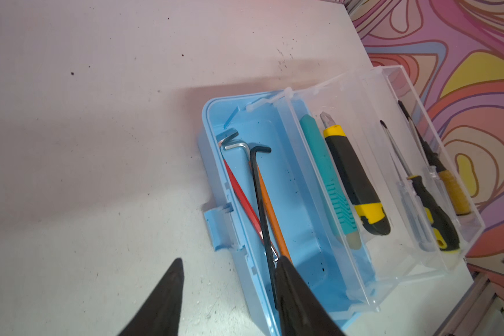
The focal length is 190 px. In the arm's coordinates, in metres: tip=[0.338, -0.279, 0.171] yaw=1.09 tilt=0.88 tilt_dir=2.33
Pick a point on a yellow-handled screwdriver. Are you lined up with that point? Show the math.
Yellow-handled screwdriver: at (441, 223)
Spot straight below the gripper: (178, 250)
Offset right in the picture ≈ 0.267 m
Offset up in the picture ≈ 0.026 m
Picture right, in the arm's axes = (cos(yaw), sin(yaw)) = (cos(1.09), sin(1.09)) = (0.462, 0.887)
Picture up, in the arm's axes = (-sin(yaw), cos(yaw)) = (-0.887, 0.462)
Move = offset right × picture right + offset up × picture up = 0.267 × (0.462, 0.887) + 0.026 × (-0.887, 0.462) = (0.100, 0.249) m
New position = tip + move = (0.338, -0.279) + (0.100, 0.249) = (0.438, -0.030) m
Distance to move = √(0.100² + 0.249²) = 0.268 m
Lined up (within 0.02 m)? 0.268 ≥ 0.02, so no
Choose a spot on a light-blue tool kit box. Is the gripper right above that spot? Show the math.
Light-blue tool kit box: at (351, 278)
Spot straight below the gripper: (178, 250)
Offset right in the picture ≈ 0.172 m
Offset up in the picture ≈ -0.027 m
Picture right, in the arm's axes = (cos(yaw), sin(yaw)) = (cos(1.09), sin(1.09)) = (0.462, 0.887)
Picture up, in the arm's axes = (-sin(yaw), cos(yaw)) = (-0.887, 0.462)
Move = offset right × picture right + offset up × picture up = 0.172 × (0.462, 0.887) + (-0.027) × (-0.887, 0.462) = (0.103, 0.140) m
New position = tip + move = (0.338, -0.279) + (0.103, 0.140) = (0.441, -0.139) m
Distance to move = √(0.103² + 0.140²) = 0.174 m
Lined up (within 0.02 m)? 0.174 ≥ 0.02, so no
